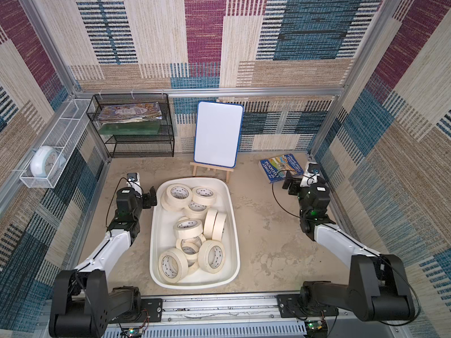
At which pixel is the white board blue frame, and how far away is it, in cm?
(219, 125), 97.9 cm
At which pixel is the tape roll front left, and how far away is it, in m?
(173, 262), 0.758 m
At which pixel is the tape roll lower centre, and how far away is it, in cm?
(191, 246), 85.5 cm
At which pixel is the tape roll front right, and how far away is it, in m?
(212, 253), 0.858 m
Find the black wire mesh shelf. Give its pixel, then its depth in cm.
(141, 125), 106.0 cm
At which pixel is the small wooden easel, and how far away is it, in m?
(228, 170), 1.057 m
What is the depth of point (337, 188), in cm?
107.1
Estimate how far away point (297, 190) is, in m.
0.783
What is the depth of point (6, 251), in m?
0.625
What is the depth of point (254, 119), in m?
1.123
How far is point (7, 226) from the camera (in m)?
0.630
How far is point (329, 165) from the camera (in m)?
1.132
